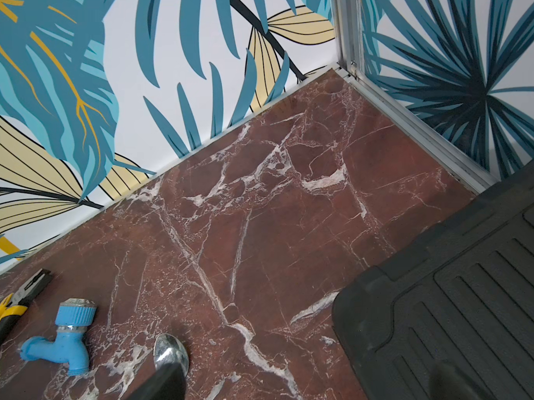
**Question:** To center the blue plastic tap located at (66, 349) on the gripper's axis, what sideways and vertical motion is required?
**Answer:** 11.5 in left, then 7.1 in down

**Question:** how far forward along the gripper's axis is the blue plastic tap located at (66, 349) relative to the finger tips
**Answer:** 6.1 in

